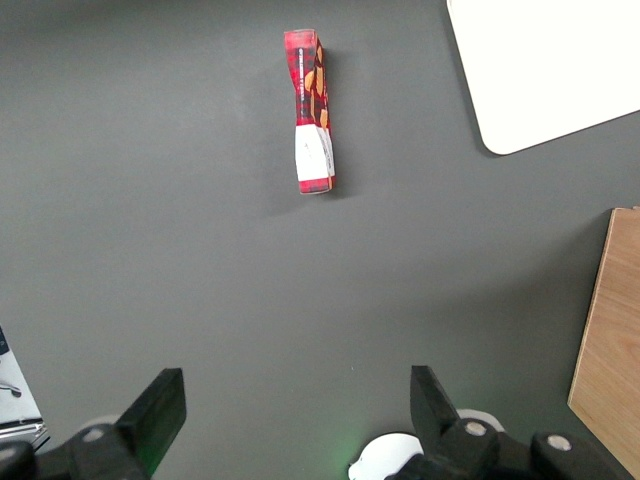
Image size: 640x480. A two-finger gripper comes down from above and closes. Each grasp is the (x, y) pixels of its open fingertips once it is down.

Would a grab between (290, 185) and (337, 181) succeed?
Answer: No

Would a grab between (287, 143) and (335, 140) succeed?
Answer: Yes

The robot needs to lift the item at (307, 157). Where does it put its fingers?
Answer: [[288, 111], [330, 115]]

